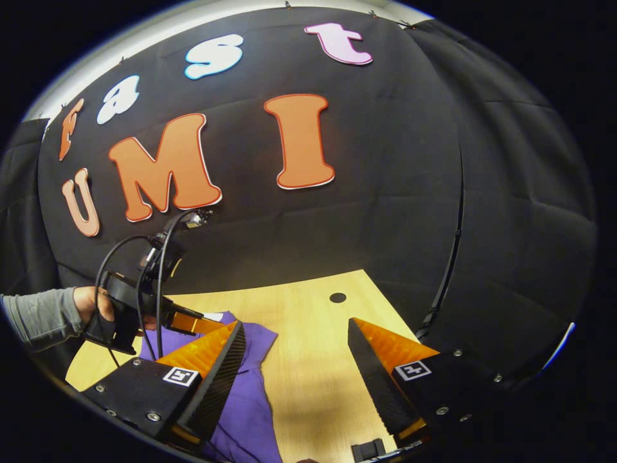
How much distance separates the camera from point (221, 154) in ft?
1.541

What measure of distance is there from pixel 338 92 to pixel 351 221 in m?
0.443

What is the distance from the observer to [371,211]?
0.638 m

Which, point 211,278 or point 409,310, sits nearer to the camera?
point 211,278

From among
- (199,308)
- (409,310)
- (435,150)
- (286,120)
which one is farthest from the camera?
(409,310)

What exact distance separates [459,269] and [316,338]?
67.6 centimetres

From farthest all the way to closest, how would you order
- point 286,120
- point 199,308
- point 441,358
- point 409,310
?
point 409,310, point 199,308, point 286,120, point 441,358

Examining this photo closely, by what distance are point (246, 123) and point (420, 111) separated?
0.522 m

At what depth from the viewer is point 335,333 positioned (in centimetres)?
46.8

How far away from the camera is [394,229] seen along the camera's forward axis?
673 mm

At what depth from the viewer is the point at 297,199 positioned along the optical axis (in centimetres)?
57.8

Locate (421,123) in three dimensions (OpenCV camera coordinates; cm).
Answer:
(36.2, -38.3, 49.4)

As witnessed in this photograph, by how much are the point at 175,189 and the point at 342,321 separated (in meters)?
0.620

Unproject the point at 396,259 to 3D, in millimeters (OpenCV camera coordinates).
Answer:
(335, 117, 733)

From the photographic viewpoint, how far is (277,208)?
581mm

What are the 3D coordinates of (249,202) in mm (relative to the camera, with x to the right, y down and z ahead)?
(-161, -93, 554)

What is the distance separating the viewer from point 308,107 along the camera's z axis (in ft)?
1.476

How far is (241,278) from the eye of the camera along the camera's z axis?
698 mm

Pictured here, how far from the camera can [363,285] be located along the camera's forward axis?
0.681 meters

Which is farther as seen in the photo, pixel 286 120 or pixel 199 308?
pixel 199 308

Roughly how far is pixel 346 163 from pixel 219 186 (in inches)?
14.05

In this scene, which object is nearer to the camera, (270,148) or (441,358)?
(441,358)

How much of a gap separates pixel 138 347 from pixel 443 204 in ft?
3.724
